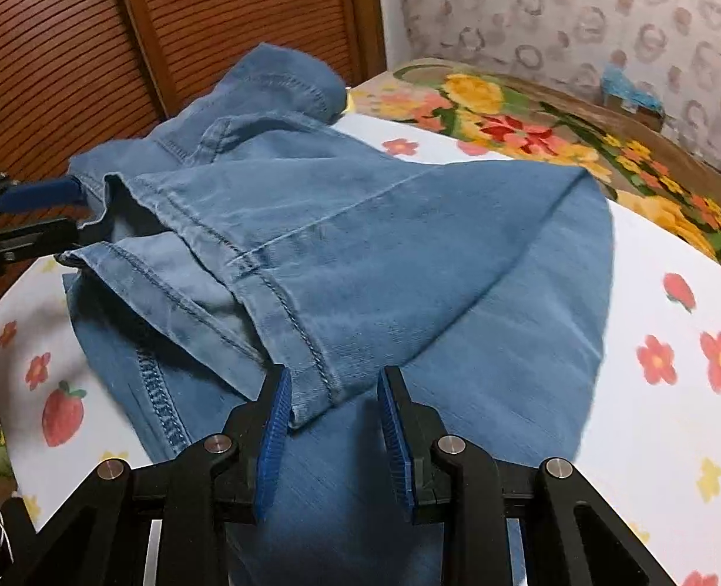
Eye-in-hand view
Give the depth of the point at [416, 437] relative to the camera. 8.4 cm.
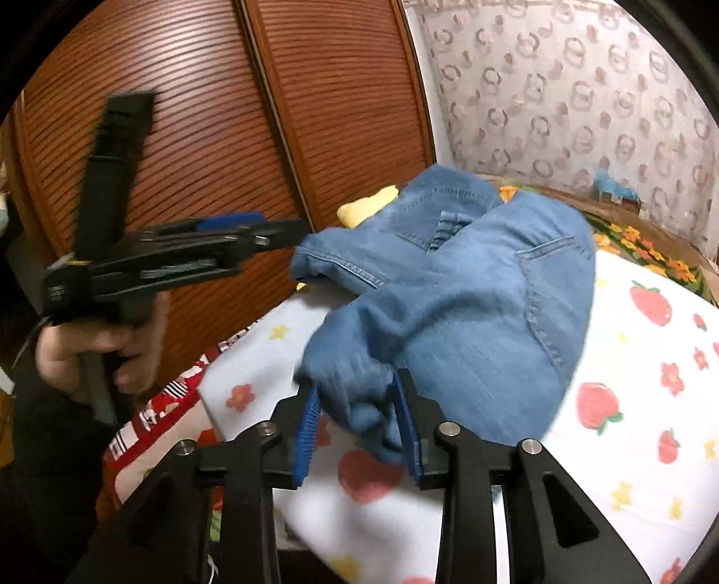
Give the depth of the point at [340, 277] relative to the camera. 31.3 cm.
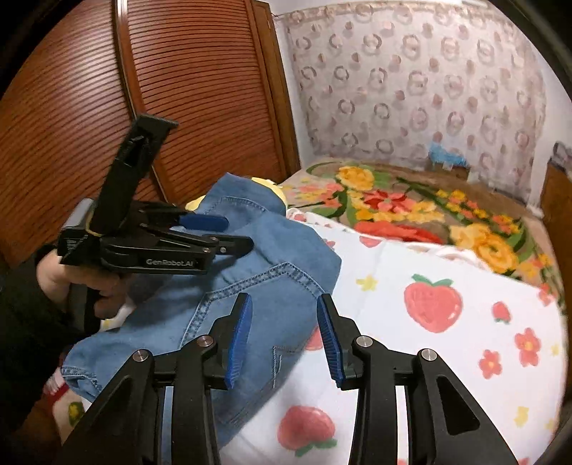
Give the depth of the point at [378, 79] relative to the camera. 126.7 cm.
